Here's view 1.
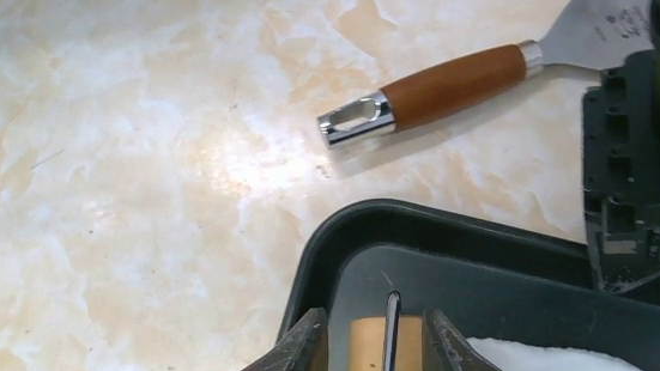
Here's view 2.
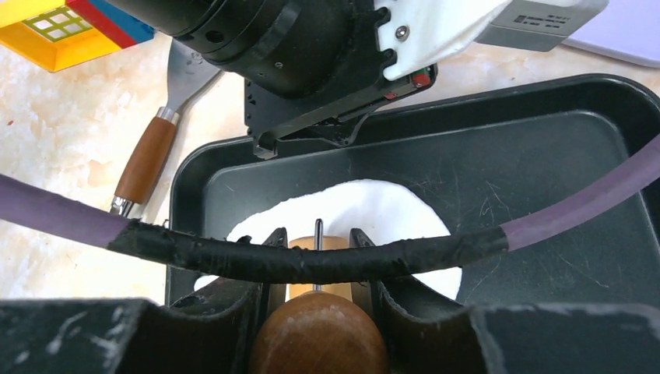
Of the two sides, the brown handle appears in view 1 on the right.
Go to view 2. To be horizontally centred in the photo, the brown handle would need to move right.
